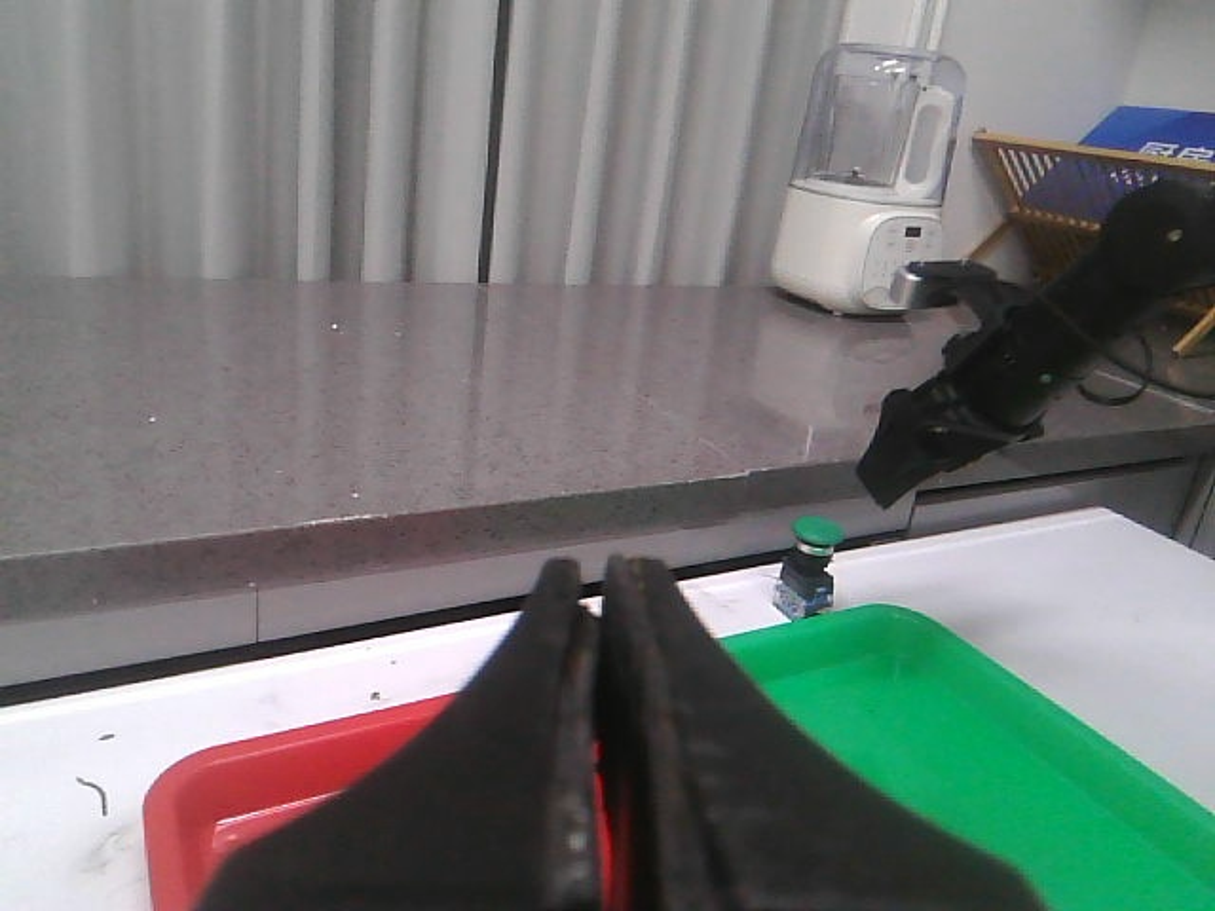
1. How many meters is the blender from the camera along each axis? The axes are x right, y up, z forward; give signed x, y, z.
(0.375, 0.369, 1.314)
